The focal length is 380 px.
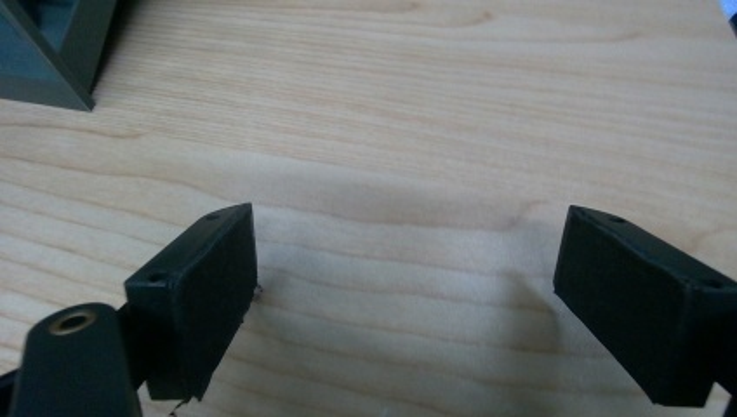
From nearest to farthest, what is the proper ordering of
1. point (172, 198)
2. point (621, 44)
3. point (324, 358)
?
point (324, 358) < point (172, 198) < point (621, 44)

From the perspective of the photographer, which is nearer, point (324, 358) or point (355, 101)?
point (324, 358)

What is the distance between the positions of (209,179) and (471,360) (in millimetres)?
95

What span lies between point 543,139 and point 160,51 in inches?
5.98

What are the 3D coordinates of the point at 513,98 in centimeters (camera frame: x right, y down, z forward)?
(5.6, -4.3, 14.4)

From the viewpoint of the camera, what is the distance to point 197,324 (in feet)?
0.218

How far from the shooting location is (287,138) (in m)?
0.131

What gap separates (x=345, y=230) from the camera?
0.114m

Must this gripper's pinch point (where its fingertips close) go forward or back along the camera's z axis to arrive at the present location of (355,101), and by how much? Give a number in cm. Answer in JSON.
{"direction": "forward", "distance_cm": 2.8}

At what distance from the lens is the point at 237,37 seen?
0.156m

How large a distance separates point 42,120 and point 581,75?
7.98 inches

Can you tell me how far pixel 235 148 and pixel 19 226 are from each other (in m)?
0.066

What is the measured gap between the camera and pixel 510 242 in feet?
0.373

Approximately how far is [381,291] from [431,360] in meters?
0.022

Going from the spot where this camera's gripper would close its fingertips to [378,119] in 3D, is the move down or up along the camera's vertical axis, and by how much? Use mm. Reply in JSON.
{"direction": "up", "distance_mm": 41}

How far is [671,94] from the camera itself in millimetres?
147

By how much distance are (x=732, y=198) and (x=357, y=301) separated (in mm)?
128

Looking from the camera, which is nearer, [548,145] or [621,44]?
[548,145]

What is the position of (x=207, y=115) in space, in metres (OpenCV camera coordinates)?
(-0.057, -0.034, 0.135)

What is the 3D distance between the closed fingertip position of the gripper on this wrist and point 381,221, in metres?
0.007

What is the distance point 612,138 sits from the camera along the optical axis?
5.32 inches

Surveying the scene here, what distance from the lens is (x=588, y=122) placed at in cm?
13.9

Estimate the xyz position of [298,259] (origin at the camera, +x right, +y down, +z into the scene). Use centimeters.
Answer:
(-2.0, 1.5, 10.9)

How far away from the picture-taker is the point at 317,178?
0.123 meters

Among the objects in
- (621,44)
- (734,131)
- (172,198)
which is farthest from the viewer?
(621,44)

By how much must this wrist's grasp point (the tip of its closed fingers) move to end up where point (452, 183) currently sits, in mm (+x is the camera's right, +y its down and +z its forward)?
(19, -17, 11)

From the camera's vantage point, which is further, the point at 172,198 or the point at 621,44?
the point at 621,44
